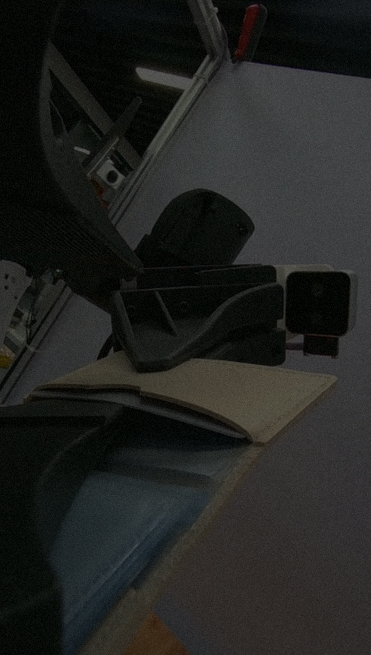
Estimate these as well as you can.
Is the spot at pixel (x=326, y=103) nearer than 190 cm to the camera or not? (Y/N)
Y
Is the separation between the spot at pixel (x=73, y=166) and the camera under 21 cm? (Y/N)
Y
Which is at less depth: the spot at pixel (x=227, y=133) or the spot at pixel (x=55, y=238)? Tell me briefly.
That's the spot at pixel (x=55, y=238).
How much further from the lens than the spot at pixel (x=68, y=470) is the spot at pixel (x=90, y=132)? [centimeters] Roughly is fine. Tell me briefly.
By about 438 cm.
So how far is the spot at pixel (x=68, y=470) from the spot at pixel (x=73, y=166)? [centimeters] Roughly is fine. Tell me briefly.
About 6 cm apart.
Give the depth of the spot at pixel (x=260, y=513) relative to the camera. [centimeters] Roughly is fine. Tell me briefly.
The camera is 60 cm from the spot at pixel (x=260, y=513).
